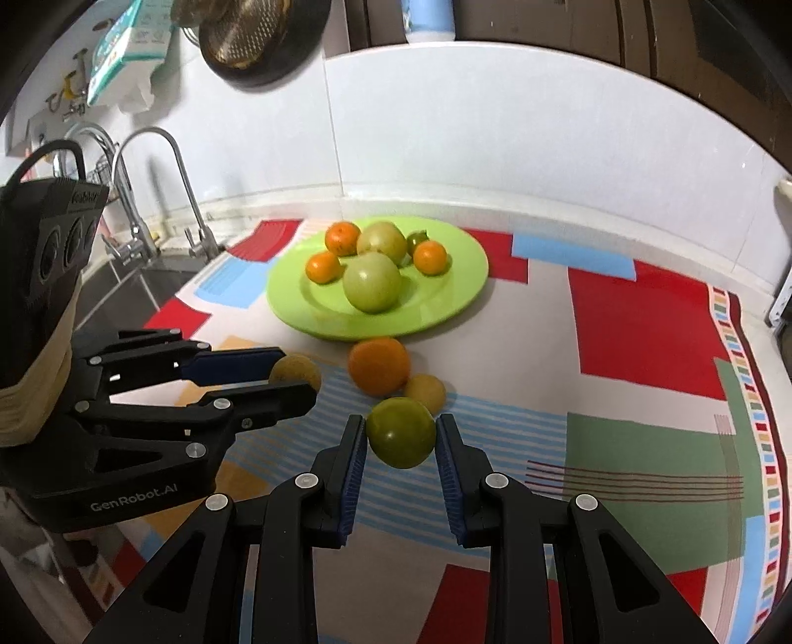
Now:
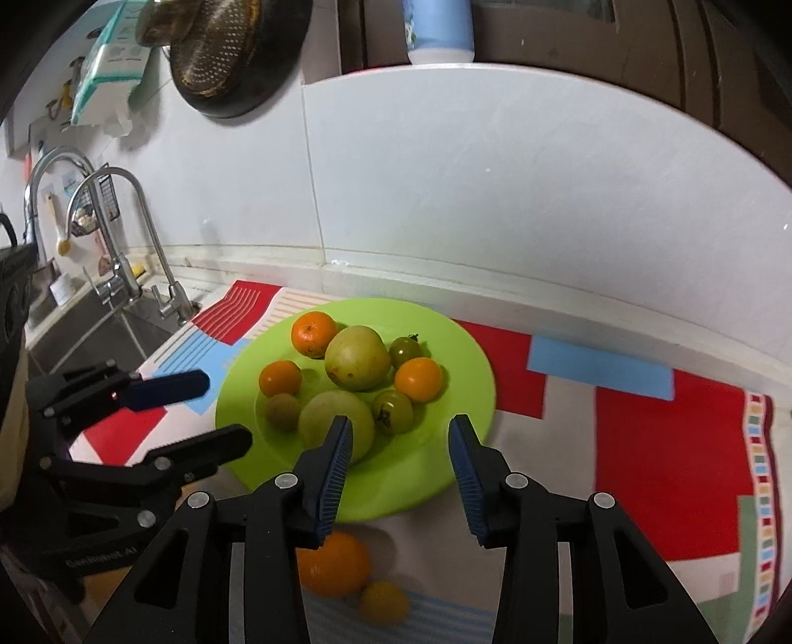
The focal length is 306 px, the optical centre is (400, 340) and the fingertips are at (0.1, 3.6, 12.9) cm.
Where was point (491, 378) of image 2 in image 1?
[485, 258]
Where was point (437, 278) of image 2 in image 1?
[435, 196]
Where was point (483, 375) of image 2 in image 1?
[478, 257]
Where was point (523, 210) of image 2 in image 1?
[497, 142]
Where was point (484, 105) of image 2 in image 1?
[464, 70]
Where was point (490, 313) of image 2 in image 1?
[479, 219]
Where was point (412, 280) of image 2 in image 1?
[416, 199]
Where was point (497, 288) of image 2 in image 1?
[483, 200]
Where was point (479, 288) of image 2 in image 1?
[468, 201]
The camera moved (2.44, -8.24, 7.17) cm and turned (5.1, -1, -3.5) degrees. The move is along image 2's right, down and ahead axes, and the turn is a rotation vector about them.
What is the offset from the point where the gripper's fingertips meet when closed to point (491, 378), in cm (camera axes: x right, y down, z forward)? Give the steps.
In image 1: (485, 258)
Lens distortion: too large to triangulate
Depth ~ 22.0 cm
Right of the camera ~ 6.8 cm
Down from the camera ~ 2.8 cm
From the fingertips = (right, down, depth) - fingertips = (6.8, 2.8, 22.0) - (0.1, 3.6, 12.9) = (6.7, -0.8, 9.1) cm
Is that point where the fingertips would close? no
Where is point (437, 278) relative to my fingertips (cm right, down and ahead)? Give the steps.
In image 1: (435, 196)
Lens distortion: too large to triangulate
Depth ~ 29.1 cm
Right of the camera ~ 3.5 cm
Down from the camera ~ -6.1 cm
From the fingertips = (right, down, depth) - fingertips = (3.5, -6.1, 29.1) - (0.1, 3.6, 12.9) = (3.4, -9.7, 16.2) cm
Is that point where the fingertips would close? no
